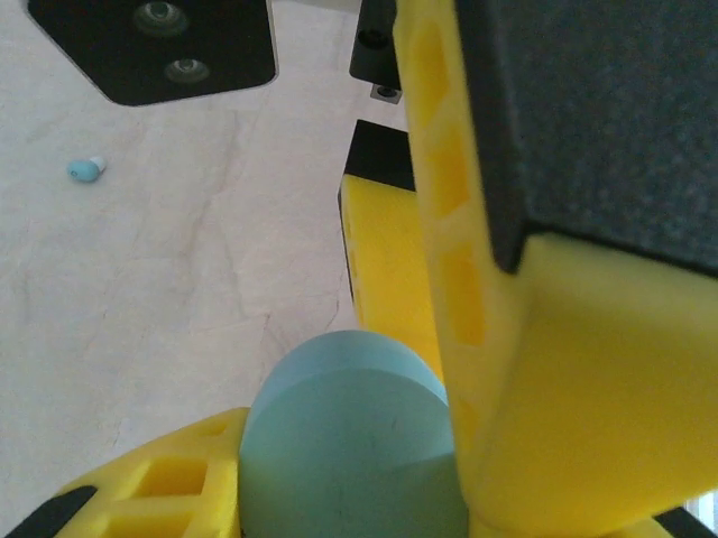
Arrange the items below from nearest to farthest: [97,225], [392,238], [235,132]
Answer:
1. [392,238]
2. [97,225]
3. [235,132]

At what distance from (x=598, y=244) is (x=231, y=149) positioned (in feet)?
1.293

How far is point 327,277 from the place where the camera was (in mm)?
354

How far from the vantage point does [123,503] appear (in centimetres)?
5.9

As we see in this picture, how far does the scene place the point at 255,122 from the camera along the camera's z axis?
0.405 metres

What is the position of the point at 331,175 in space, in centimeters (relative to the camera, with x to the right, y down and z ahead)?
(-1.9, -8.5, 39.6)

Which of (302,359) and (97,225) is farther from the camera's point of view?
(97,225)

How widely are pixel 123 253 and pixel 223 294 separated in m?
0.082

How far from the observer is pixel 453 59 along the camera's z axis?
0.124 ft

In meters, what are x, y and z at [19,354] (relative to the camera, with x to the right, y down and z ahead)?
(-0.223, 0.056, 0.291)

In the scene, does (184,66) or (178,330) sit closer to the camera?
(184,66)

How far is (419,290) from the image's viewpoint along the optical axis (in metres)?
0.115

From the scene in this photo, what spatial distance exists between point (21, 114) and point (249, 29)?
1.257ft

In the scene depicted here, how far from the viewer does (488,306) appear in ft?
0.120

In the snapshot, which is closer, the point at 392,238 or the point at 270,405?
the point at 270,405

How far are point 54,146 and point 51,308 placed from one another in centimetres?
14.3

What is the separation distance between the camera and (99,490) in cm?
6.2

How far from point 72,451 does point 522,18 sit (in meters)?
0.335

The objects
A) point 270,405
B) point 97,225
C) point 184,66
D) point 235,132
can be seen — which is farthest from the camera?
point 235,132

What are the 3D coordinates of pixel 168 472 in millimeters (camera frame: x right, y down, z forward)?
(-29, 32, 69)

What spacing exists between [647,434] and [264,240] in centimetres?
33.9

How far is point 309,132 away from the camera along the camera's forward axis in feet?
1.348

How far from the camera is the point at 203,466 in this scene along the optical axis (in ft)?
0.226
